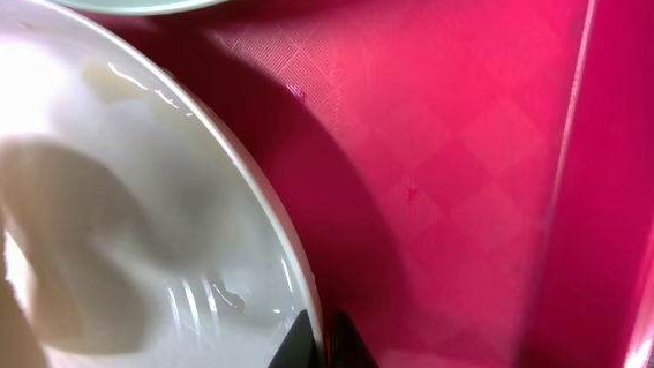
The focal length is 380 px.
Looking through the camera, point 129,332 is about 4.5 in away.
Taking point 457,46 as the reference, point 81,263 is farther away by 1.6 in.
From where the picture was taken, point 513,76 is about 2.9 in away.
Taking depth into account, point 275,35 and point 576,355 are 3.6 in apart.
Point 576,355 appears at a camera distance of 2.9 in.
